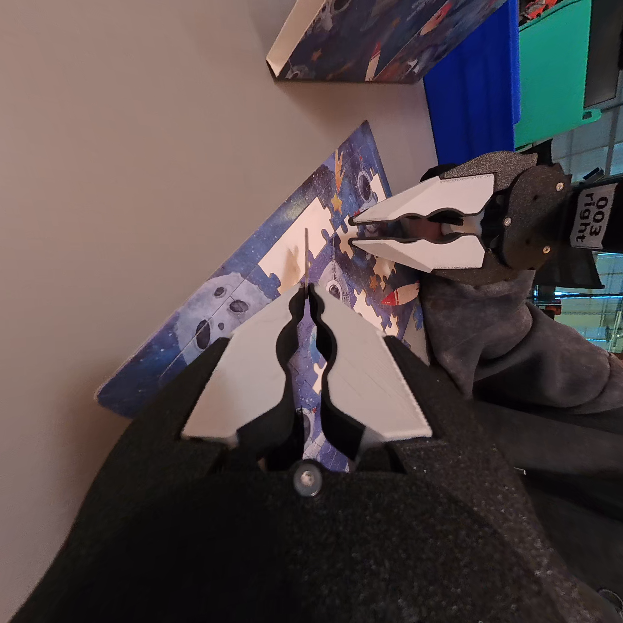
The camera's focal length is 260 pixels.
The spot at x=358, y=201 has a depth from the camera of 0.242m.
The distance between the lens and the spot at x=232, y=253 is 0.142m.
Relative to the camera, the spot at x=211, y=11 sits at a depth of 0.133m.
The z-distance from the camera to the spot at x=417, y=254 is 0.189m.
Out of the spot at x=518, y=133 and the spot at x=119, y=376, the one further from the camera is the spot at x=518, y=133.
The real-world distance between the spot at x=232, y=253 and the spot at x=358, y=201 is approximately 0.150m.
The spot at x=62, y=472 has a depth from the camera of 0.090m.
